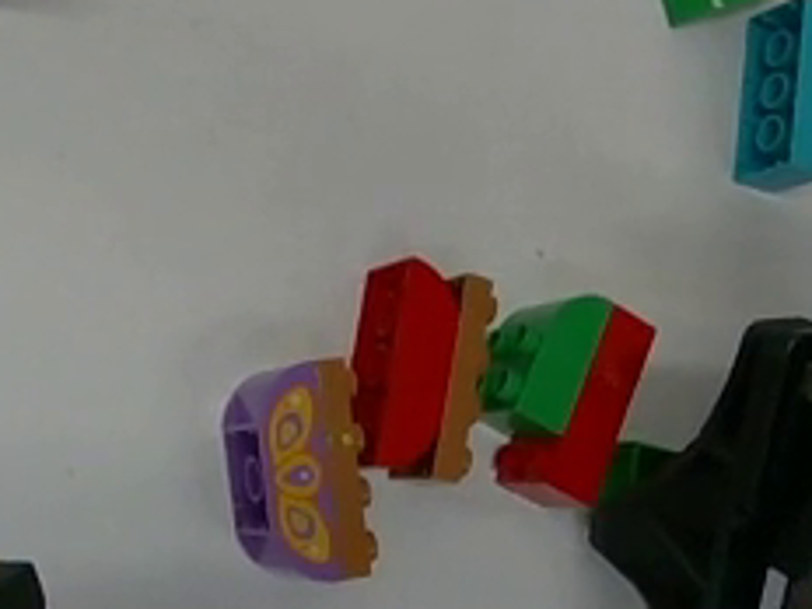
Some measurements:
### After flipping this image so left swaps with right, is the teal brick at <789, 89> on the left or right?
left

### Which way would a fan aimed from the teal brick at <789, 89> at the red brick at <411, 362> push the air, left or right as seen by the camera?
left

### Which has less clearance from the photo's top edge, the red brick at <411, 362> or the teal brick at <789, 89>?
the teal brick

